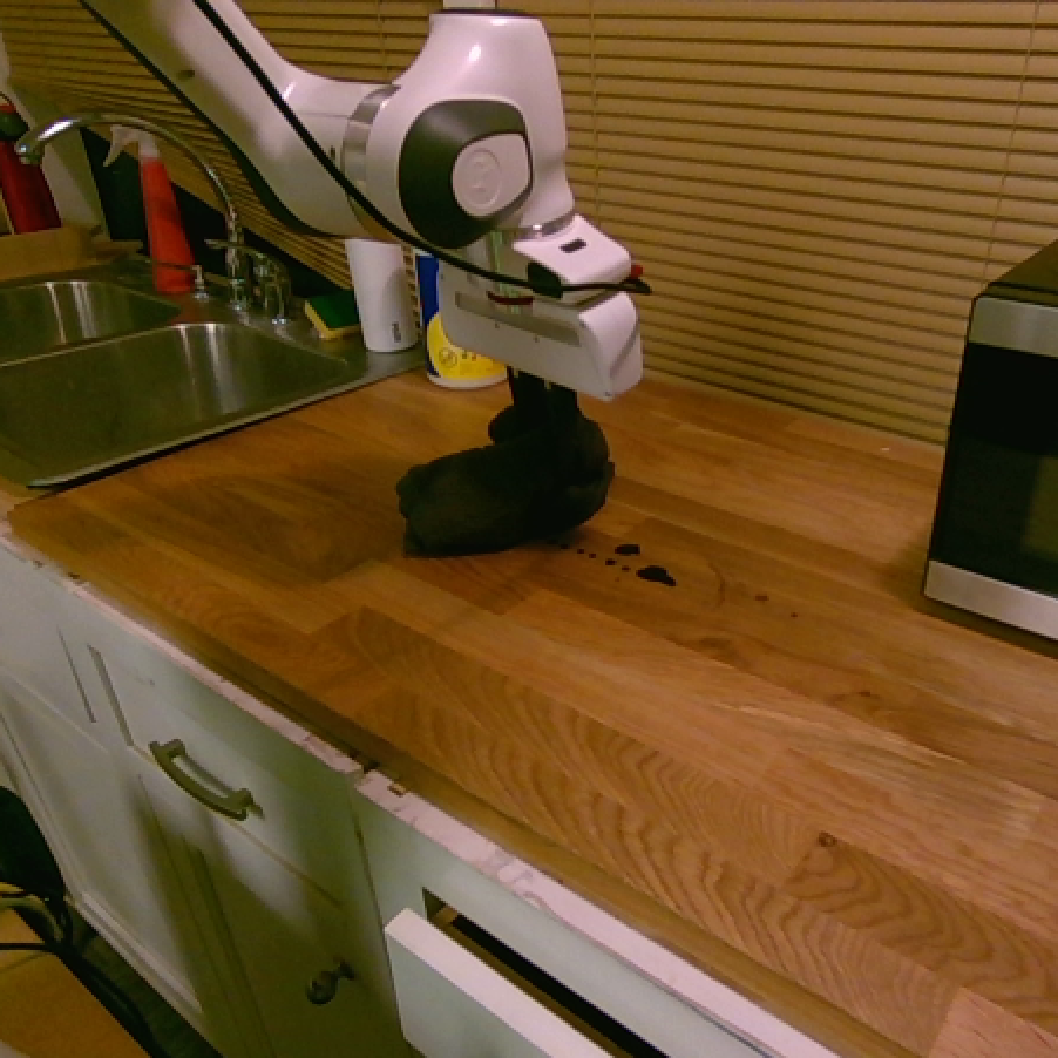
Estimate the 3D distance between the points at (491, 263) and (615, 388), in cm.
12.3
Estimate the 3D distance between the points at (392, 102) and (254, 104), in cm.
9.2
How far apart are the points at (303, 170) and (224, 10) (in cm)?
8.9
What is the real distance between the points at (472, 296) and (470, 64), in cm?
20.0
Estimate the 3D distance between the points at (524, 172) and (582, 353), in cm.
13.2
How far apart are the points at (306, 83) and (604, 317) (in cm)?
23.3
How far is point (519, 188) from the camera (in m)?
0.587
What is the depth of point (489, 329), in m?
0.739
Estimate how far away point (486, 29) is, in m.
0.565
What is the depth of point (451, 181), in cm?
54.4
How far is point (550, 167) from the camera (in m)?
0.630
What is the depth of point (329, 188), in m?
0.567
